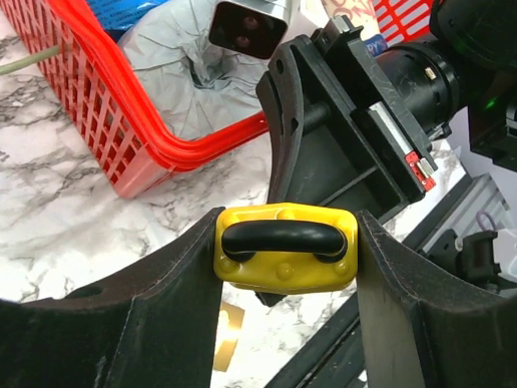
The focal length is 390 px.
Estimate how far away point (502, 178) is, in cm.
83.1
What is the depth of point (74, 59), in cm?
29.5
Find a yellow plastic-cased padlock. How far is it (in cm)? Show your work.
Pixel: (273, 272)
Edge pixels: (285, 204), (285, 294)
Size in the image = 294 - 204 = 90 px
Real size ≈ 2.9 cm
Depth = focal length · real size / size in the image = 390 · 2.9 / 90 = 12.6 cm
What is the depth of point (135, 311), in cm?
6.3
